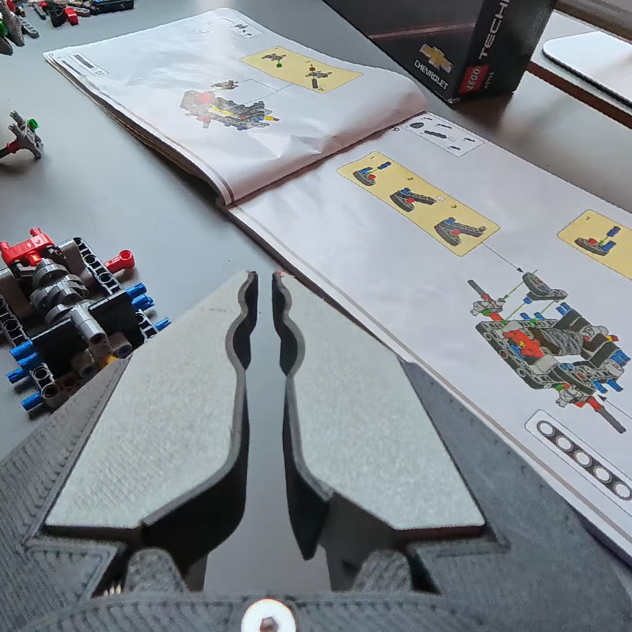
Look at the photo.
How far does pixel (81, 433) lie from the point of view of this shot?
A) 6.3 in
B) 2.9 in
B
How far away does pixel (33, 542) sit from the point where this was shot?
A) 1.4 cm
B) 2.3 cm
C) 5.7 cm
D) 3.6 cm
C
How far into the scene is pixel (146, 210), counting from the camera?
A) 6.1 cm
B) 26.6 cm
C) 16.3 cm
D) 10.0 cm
B
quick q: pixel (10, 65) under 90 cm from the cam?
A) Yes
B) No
A
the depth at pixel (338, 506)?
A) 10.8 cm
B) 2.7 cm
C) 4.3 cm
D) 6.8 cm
D
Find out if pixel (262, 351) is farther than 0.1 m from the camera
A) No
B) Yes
B
